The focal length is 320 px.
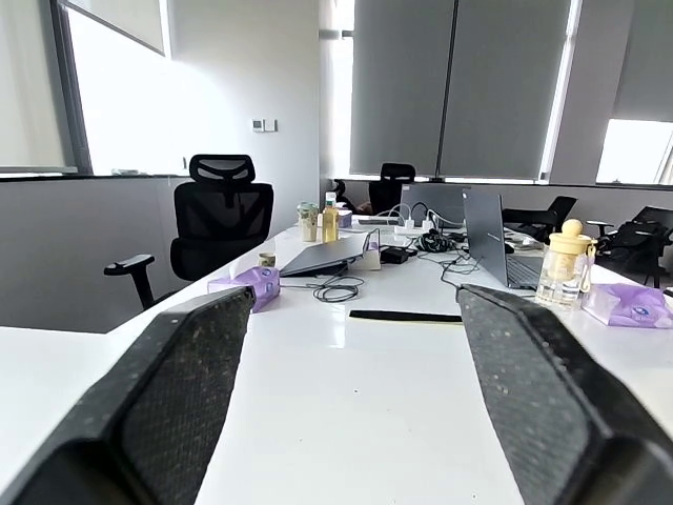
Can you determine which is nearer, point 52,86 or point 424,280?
point 424,280

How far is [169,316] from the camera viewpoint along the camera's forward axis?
70mm

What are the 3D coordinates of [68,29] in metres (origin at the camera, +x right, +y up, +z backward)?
(-1.250, 1.088, -1.398)

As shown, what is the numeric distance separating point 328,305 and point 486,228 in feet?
1.62

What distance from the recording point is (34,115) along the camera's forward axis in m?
1.32

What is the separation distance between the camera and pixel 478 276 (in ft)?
2.87

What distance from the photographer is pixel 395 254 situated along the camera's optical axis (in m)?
0.99

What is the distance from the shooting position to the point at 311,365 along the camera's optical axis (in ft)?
1.49

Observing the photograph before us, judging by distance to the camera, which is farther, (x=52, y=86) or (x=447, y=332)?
(x=52, y=86)

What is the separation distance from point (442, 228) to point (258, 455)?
1290 mm

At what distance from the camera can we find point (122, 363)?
0.06 m

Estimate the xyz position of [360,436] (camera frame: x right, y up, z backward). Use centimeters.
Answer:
(1.3, -17.2, -33.7)

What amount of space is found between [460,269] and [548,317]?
90.9cm

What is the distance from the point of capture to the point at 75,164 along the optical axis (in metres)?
1.52

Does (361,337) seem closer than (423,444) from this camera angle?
No

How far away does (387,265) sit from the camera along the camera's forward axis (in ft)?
3.17

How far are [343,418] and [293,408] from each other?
2.31 inches

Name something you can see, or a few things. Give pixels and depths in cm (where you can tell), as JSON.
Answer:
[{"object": "black office chair", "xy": [217, 225]}, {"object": "open laptop", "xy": [325, 256]}, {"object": "black strip", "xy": [405, 316], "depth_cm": 62.4}]
